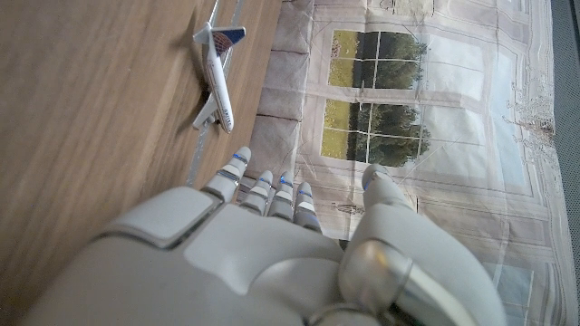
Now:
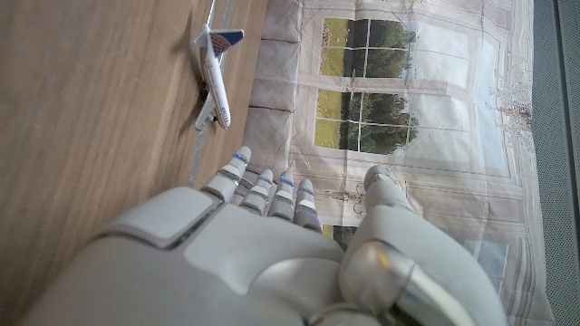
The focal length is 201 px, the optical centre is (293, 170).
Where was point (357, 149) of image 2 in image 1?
[365, 161]
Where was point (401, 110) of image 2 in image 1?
[412, 121]
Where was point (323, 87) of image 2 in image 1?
[331, 97]
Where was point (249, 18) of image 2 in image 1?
[259, 28]
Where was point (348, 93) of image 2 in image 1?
[357, 104]
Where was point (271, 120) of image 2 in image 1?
[278, 129]
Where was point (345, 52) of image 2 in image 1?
[355, 63]
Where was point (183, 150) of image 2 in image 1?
[181, 150]
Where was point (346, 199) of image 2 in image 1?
[353, 212]
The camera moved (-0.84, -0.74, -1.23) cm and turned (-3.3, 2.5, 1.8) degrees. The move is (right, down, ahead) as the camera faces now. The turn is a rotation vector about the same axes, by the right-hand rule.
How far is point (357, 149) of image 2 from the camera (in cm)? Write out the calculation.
Same point in image 1: (365, 161)
Lens distortion: small
With the camera's turn undone = (365, 161) rotated by (3.3, -2.5, -1.8) degrees = (355, 147)
Disparity in x = 355 - 357 = -2 px, too small to triangulate
Estimated depth ~ 55.6 cm
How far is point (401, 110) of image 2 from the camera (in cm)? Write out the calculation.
Same point in image 1: (412, 121)
Lens distortion: small
With the camera's turn undone = (412, 121) rotated by (3.3, -2.5, -1.8) degrees = (400, 106)
Disparity in y = 106 - 110 = -4 px, too small to triangulate
Estimated depth ~ 55.1 cm
